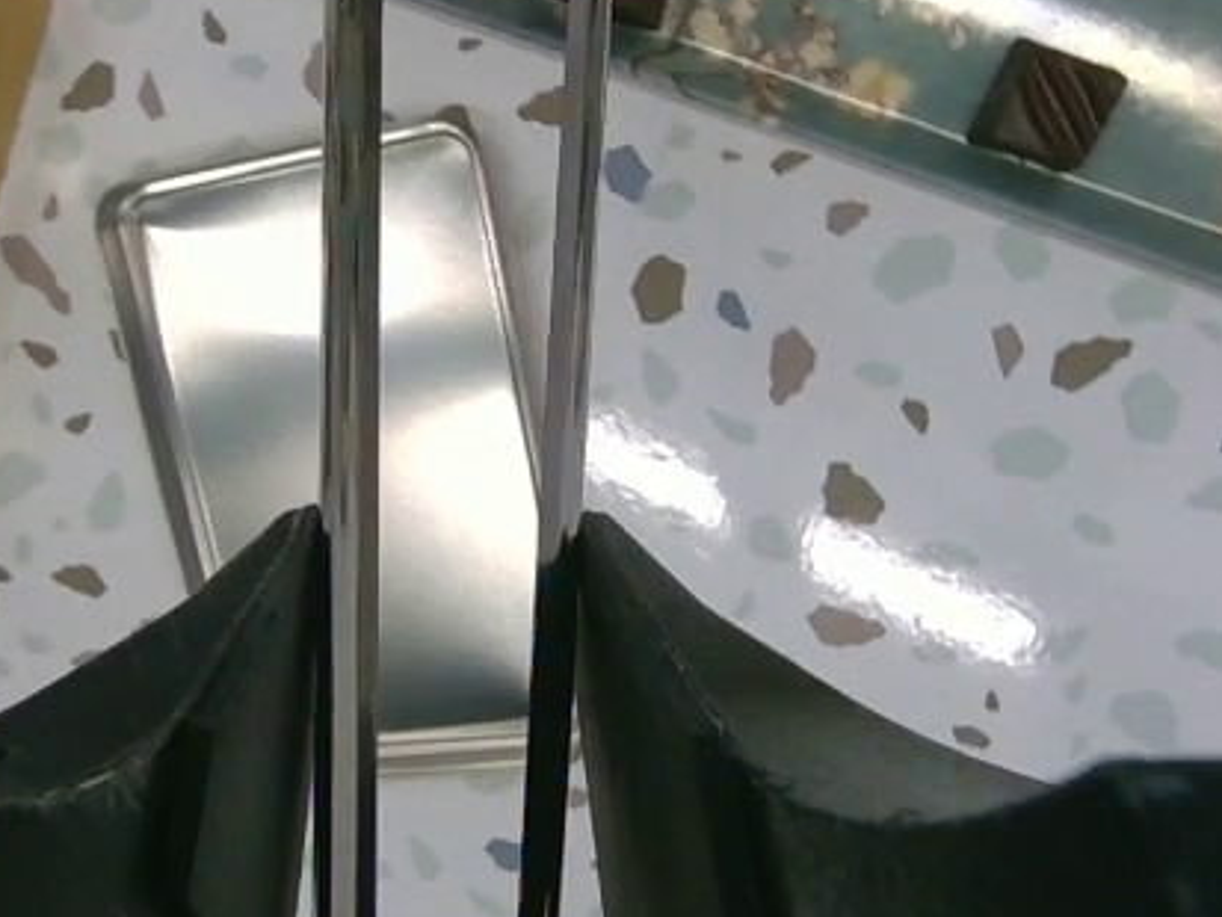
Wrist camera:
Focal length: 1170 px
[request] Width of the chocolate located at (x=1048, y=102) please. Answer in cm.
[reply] 2.6
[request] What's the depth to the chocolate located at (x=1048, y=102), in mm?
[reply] 267
